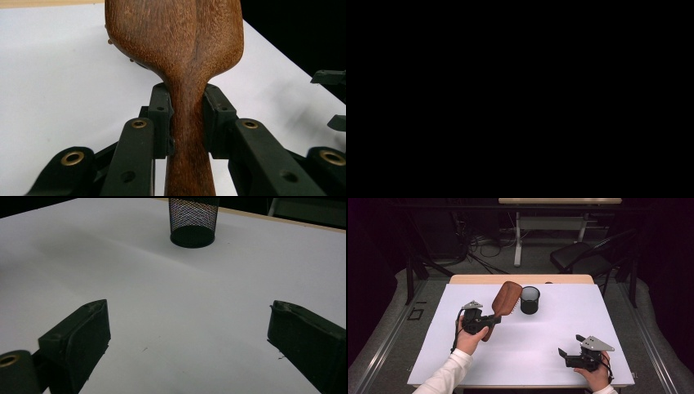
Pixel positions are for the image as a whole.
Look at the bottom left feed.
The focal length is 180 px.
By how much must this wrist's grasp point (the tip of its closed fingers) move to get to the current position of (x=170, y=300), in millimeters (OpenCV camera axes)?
(-12, -3, 102)

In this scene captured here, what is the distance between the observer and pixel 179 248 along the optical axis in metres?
0.303

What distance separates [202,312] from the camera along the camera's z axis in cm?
19.8

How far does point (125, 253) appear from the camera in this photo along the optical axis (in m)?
0.296

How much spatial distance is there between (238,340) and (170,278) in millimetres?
120

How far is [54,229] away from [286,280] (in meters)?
0.450

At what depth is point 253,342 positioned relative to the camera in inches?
6.65

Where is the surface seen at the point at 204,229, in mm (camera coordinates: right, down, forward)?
(52, -108, 286)

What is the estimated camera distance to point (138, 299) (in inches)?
8.53

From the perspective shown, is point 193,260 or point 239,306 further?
point 193,260

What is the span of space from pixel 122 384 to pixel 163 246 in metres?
0.231

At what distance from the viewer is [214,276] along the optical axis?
24.6cm

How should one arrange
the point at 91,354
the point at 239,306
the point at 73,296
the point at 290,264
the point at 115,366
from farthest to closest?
the point at 290,264 → the point at 73,296 → the point at 239,306 → the point at 115,366 → the point at 91,354

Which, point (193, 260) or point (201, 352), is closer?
point (201, 352)

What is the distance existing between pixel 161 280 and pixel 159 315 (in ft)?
0.208

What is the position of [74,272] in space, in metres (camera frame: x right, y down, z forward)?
(-0.145, -0.035, 0.262)

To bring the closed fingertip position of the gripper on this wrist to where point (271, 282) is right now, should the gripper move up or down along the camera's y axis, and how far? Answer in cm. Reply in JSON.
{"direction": "up", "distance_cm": 2.6}

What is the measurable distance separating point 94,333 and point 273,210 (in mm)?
1714

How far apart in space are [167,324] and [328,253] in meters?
0.281

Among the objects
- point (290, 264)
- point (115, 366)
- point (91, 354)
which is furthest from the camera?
point (290, 264)

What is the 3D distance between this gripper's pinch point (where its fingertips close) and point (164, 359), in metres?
0.070

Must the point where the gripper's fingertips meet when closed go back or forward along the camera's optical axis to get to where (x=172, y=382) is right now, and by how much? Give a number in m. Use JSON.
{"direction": "forward", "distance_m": 0.033}

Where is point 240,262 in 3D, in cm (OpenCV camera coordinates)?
(10.3, -5.2, 26.8)

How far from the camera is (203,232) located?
11.36 inches

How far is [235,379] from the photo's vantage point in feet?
0.476

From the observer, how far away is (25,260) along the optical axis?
29.1cm

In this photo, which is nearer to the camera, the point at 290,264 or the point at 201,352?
the point at 201,352
